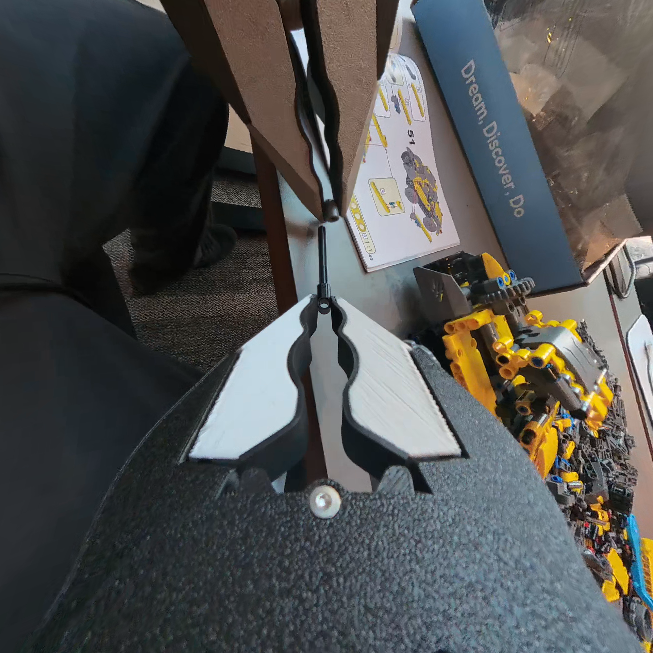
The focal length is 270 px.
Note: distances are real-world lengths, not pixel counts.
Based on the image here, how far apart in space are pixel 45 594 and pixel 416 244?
1.070 feet

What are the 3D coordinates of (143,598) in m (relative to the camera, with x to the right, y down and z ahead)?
(-0.027, 0.040, 0.040)

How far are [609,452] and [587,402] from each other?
1.014 feet

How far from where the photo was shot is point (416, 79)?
241 mm

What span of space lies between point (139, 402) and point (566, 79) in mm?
471

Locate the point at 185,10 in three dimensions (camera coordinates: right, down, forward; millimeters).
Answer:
(-49, -109, 95)

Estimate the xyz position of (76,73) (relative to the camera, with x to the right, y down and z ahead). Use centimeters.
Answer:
(-19.5, -19.8, 21.4)

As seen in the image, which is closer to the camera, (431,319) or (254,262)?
(431,319)

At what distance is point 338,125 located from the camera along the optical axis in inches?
5.11

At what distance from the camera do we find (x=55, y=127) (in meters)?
0.207

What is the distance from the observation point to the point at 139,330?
0.691 m

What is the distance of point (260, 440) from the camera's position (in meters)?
0.067

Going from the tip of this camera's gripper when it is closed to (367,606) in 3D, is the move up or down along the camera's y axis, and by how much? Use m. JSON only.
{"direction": "down", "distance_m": 0.055}

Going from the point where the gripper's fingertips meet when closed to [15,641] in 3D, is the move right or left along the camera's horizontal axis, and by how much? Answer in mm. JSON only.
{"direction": "left", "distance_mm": 163}

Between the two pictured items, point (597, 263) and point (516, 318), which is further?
point (597, 263)

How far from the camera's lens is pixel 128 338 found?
24.9cm

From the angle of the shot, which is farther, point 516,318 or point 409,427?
point 516,318

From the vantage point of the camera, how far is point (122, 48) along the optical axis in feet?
0.767

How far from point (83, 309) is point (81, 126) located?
14.6 cm

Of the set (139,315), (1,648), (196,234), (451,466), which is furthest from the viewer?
(139,315)

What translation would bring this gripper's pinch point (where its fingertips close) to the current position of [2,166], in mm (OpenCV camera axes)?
(-218, -93, 31)

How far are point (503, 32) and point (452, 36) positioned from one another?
47mm

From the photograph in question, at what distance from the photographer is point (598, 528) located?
0.965 feet

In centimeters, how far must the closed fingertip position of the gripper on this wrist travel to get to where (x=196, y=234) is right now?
52.3

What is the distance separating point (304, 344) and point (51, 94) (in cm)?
28.6

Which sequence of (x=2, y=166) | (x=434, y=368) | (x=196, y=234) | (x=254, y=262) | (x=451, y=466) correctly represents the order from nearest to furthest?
(x=451, y=466) → (x=434, y=368) → (x=2, y=166) → (x=196, y=234) → (x=254, y=262)

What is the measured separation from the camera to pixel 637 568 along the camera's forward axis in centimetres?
32.2
